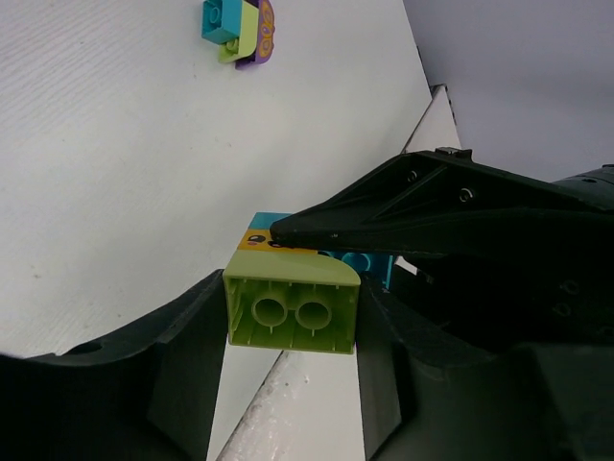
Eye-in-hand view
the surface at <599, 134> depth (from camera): 0.625 metres
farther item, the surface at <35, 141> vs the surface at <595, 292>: the surface at <35, 141>
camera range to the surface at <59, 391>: 0.049 metres
